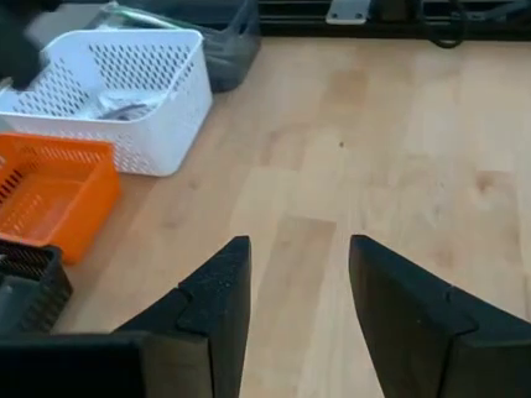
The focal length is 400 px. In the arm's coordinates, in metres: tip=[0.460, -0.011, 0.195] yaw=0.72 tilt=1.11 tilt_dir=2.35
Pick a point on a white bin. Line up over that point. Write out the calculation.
White bin: pixel (146, 62)
Where the gripper would land: below the image
Offset right in the image ~ -0.165 m
Offset up in the image ~ 0.364 m
Image right, in the arm's axes = (cos(yaw), sin(yaw)) = (cos(0.72), sin(0.72)) = (0.752, 0.659)
Image up, in the arm's axes = (-sin(yaw), cos(yaw)) = (-0.659, 0.752)
Move = offset right * image right + offset up * image up = -0.165 * (0.752, 0.659) + 0.364 * (-0.659, 0.752) = (-0.364, 0.165) m
Target = tip + move = (0.460, -0.011) + (-0.364, 0.165) = (0.096, 0.154) m
Length of the move = sqrt((-0.364)**2 + 0.165**2) = 0.400 m
Already lined up (within 0.02 m)? 0.400 >= 0.02, so no
